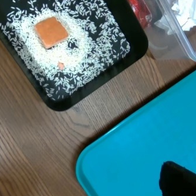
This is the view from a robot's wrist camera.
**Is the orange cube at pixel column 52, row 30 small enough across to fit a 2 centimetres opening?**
no

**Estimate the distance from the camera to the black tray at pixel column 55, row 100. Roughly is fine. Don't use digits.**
thirty-two centimetres

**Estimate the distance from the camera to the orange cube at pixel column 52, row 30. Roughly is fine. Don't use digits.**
twenty-eight centimetres

